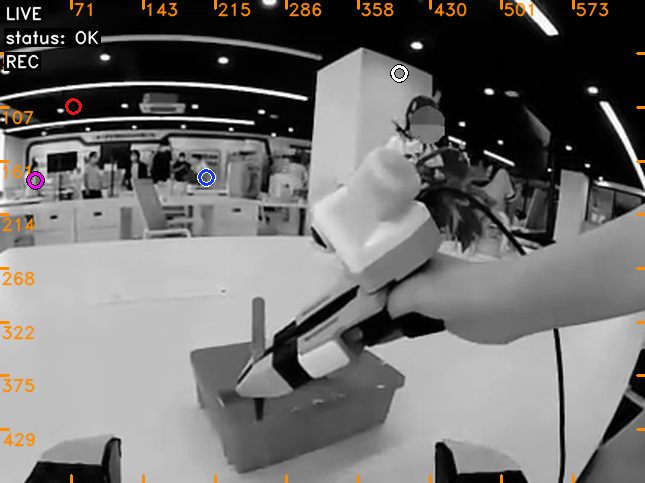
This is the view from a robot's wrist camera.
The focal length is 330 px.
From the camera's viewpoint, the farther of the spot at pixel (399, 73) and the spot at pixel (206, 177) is the spot at pixel (206, 177).
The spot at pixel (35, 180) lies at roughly 4.03 m from the camera.
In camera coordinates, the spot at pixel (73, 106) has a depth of 4.11 m.
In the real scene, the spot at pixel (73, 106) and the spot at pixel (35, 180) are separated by 1.43 m, point to point.
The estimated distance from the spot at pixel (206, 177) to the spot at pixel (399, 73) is 3.18 m.
